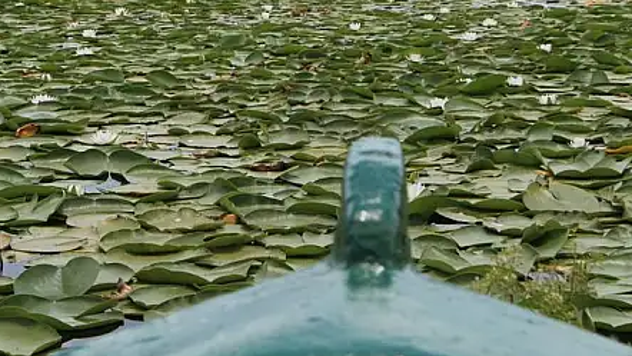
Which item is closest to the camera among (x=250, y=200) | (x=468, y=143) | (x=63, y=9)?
(x=250, y=200)

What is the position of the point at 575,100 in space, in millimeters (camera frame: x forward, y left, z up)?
(3347, -824, 245)

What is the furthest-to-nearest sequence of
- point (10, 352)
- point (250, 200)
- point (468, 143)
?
point (468, 143) → point (250, 200) → point (10, 352)

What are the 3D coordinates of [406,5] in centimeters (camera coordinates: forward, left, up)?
(653, -56, 107)

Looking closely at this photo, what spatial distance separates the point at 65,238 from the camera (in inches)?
86.7

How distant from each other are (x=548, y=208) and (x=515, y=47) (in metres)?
2.37

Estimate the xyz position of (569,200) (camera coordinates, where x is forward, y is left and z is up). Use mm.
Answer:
(2317, -558, -50)

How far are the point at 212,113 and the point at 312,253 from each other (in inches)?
52.7

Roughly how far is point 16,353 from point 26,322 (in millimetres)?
93

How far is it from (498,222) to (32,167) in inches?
47.7

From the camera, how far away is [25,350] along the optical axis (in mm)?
1658

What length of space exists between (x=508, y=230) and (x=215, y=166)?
867 millimetres

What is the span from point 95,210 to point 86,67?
1963 millimetres

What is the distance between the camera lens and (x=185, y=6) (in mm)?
6471

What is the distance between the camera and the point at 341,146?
294 centimetres

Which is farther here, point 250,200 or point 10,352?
point 250,200

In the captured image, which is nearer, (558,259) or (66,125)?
(558,259)

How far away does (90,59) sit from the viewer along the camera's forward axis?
4.37m

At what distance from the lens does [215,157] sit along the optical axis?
2.83 meters

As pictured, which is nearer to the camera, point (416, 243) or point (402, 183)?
point (402, 183)

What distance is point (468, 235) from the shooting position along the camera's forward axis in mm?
2138

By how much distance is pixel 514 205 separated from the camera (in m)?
2.31

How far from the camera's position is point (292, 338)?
46 centimetres
